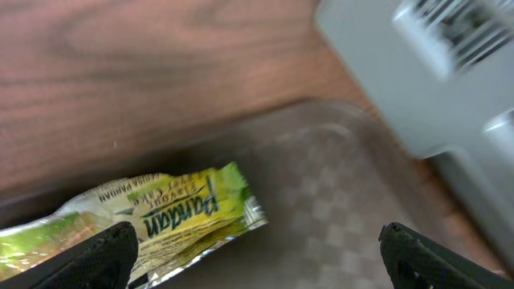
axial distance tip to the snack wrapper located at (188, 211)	4 centimetres.
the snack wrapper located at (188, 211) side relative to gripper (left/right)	Left.
